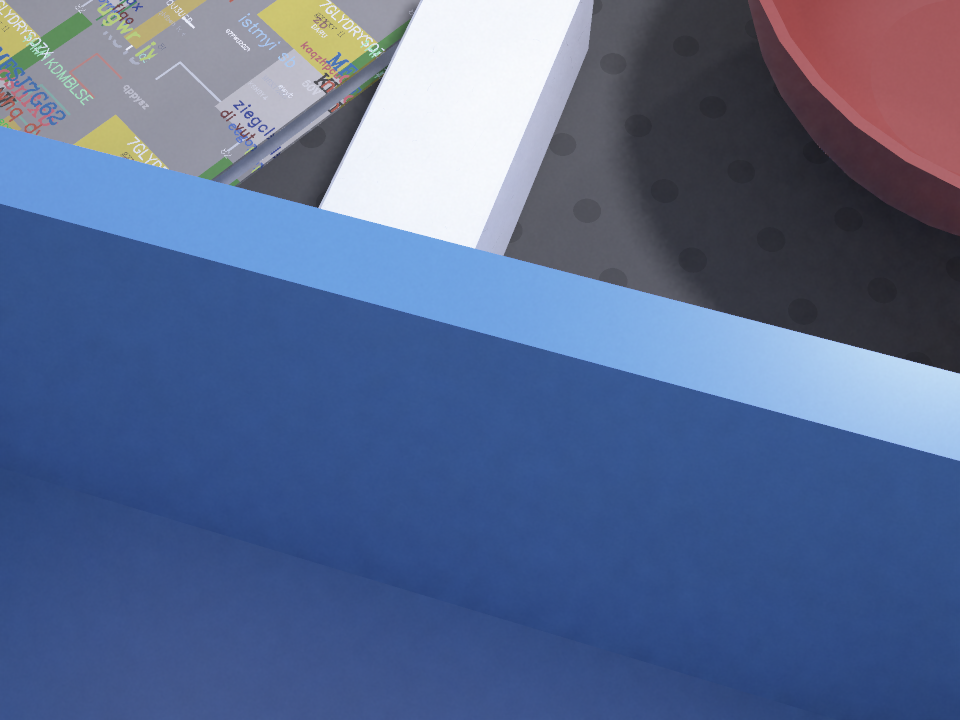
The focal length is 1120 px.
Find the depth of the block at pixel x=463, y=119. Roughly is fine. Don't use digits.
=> twenty-nine centimetres
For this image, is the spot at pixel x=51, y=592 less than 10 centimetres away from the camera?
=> nope
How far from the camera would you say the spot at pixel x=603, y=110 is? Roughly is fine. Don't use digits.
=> thirty-four centimetres
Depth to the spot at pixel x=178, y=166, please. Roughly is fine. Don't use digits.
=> thirty-two centimetres
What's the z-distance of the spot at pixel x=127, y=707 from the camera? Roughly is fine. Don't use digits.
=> twenty-seven centimetres
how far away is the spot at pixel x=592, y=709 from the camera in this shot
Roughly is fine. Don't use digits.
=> twenty-seven centimetres
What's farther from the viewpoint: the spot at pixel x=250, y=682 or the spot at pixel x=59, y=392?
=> the spot at pixel x=250, y=682
